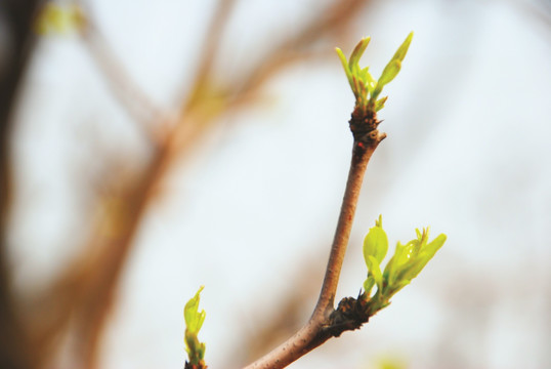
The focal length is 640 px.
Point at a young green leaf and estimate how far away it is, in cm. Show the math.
Location: (376, 242)
Edge pixels: (366, 262), (379, 215)
Size in the image = √((379 - 366)² + (262 - 215)²) = 49 px
Actual size ≈ 1.5 cm
Depth = focal length × actual size / size in the image = 640 × 1.5 / 49 = 19.6 cm
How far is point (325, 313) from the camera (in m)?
0.18
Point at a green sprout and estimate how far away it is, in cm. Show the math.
Location: (396, 263)
Edge pixels: (362, 297), (428, 229)
Size in the image = √((428 - 362)² + (297 - 229)²) = 95 px
Actual size ≈ 2.9 cm
Depth = focal length × actual size / size in the image = 640 × 2.9 / 95 = 19.5 cm
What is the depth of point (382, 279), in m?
0.19
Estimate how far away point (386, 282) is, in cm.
19.3
